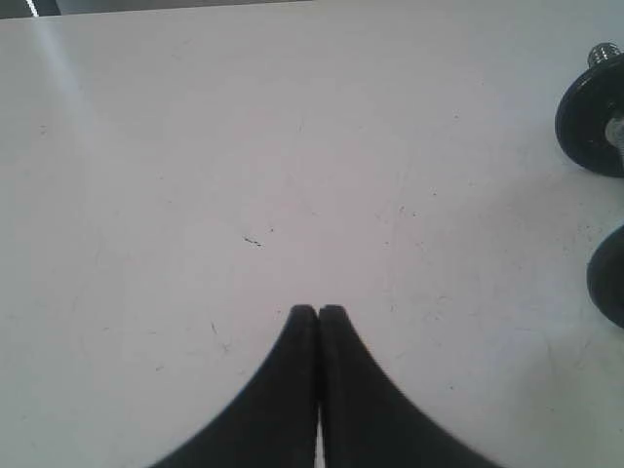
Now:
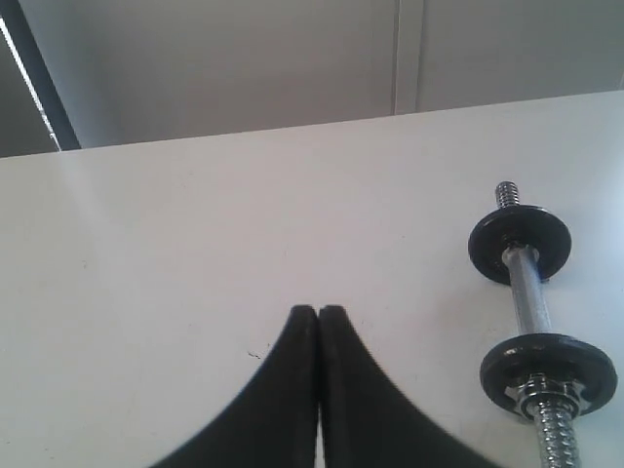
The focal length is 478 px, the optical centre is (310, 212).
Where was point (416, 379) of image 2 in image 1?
[481, 281]
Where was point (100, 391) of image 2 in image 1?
[39, 273]
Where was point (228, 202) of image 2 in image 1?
[231, 76]
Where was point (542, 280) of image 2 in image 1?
out of view
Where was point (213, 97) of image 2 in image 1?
out of view
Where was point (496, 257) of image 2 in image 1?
[595, 133]
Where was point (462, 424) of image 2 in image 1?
[552, 342]
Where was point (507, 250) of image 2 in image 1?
[612, 120]
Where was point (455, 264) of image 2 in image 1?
[529, 150]
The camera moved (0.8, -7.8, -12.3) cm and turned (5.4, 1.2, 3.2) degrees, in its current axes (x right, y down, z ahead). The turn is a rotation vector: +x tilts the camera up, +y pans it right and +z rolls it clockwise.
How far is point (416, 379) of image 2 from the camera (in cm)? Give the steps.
In image 1: (481, 281)
Lens distortion: small
Without the rotation = (481, 281) rotated by (-5.4, -1.2, -3.2) degrees = (478, 317)
Parallax in x = 478 - 416 = 62 px
Pixels from centre = 478 - 310 = 168 px
Depth = (focal length * move right - pixels from centre * move ahead) / parallax = (478 * 0.8 - 168 * (-12.3)) / 62 = (382.4 - (-2066.4)) / 62 = 2448.8 / 62 = 39.5 cm
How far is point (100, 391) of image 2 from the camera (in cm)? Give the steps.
In image 1: (39, 273)
Lens distortion: small
Without the rotation = (39, 273) rotated by (-5.4, -1.2, -3.2) degrees = (26, 336)
Parallax in x = 26 - 100 = -74 px
Pixels from centre = 26 - 310 = -284 px
Depth = (focal length * move right - pixels from centre * move ahead) / parallax = (478 * 0.8 - (-284) * (-12.3)) / (-74) = (382.4 - 3493.2) / (-74) = -3110.8 / (-74) = 42.0 cm
